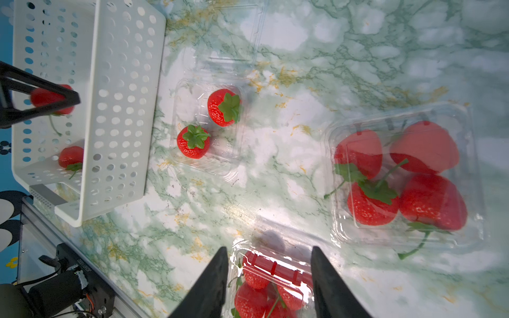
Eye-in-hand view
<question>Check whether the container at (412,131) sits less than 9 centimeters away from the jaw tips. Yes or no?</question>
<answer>No.</answer>
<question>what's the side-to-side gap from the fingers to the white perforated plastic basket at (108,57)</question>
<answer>17.5 centimeters left, more or less.</answer>
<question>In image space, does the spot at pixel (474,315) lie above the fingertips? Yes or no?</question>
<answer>No.</answer>
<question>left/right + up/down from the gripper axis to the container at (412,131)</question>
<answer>Go 11.5 centimeters right and 4.1 centimeters up.</answer>
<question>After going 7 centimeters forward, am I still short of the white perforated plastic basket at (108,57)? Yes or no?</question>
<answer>Yes.</answer>
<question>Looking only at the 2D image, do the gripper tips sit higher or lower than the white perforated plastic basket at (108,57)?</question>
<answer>The gripper tips are lower in the 2D image.</answer>
